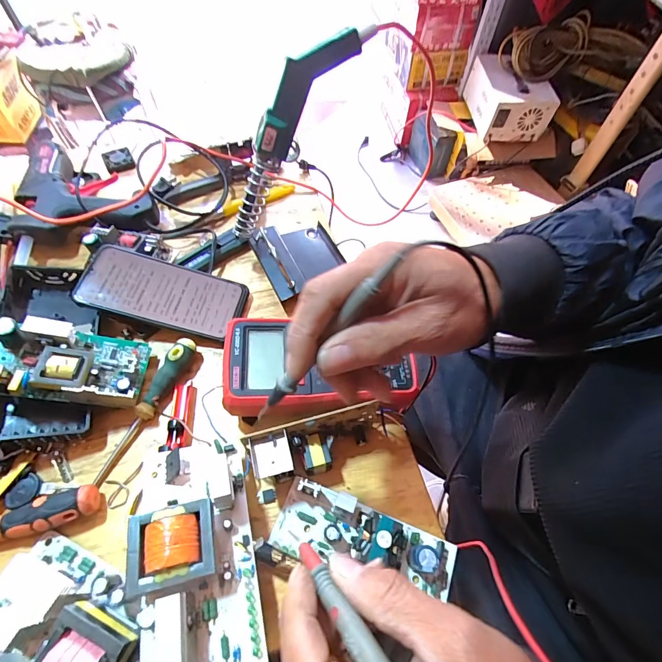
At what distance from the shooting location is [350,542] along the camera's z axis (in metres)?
0.31

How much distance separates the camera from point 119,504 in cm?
32.1

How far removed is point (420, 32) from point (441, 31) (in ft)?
0.24

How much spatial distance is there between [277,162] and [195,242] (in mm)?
166

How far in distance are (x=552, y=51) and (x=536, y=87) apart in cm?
15.4

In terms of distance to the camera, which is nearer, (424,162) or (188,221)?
(188,221)

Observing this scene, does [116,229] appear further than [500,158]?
No

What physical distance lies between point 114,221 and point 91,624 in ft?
1.31

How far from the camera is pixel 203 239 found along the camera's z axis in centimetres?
47.9

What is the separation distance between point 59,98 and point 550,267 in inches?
47.76

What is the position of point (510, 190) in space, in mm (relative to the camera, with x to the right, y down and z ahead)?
(610, -478, 1260)

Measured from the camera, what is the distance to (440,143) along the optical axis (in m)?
1.32

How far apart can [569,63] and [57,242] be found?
145.9 cm

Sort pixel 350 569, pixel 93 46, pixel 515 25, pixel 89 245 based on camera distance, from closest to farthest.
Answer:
pixel 350 569
pixel 89 245
pixel 93 46
pixel 515 25

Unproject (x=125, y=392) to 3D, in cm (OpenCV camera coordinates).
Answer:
(-18.2, 5.4, 32.8)

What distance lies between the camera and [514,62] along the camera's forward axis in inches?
46.58

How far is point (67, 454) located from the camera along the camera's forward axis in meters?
0.34

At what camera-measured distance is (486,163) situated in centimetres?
132.5

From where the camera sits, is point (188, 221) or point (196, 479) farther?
point (188, 221)

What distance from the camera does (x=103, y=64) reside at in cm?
92.5

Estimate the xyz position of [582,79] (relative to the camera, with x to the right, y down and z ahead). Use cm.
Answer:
(79.6, -79.6, 117.6)

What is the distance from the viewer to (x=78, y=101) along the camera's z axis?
0.94 m

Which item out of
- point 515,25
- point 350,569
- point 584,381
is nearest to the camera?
point 350,569
